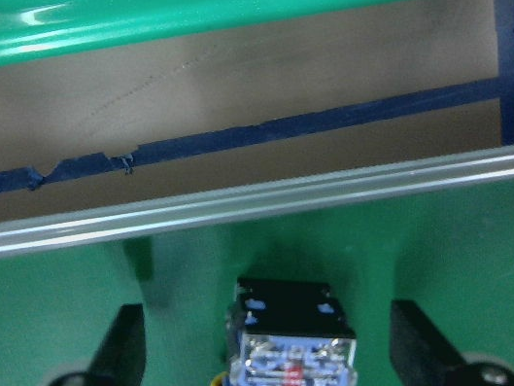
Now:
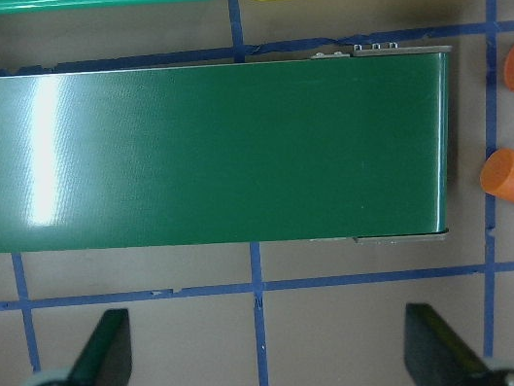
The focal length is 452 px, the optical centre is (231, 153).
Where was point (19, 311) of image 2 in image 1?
out of view
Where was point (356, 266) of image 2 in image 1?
out of view
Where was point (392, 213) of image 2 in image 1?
out of view
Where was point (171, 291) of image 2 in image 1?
out of view
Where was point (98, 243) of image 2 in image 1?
out of view
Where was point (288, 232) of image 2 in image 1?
out of view
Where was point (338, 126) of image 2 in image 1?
out of view
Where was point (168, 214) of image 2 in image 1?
out of view
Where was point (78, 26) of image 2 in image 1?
[174, 67]
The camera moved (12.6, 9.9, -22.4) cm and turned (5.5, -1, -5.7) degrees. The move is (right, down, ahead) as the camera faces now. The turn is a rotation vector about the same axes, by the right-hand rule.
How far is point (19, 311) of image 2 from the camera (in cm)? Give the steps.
Same point in image 1: out of view, so can't triangulate
Depth by eye ≈ 48.2 cm
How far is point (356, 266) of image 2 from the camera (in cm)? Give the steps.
Same point in image 1: out of view, so can't triangulate
Depth by eye ≈ 46.8 cm
